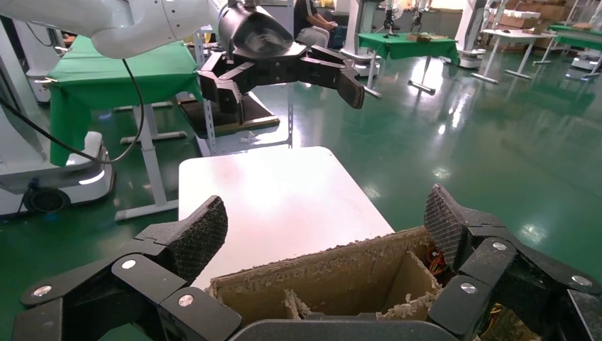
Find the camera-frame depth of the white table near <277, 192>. About 1.01 m
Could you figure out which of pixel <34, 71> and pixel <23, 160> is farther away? Pixel <34, 71>
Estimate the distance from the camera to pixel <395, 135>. About 3.06 m
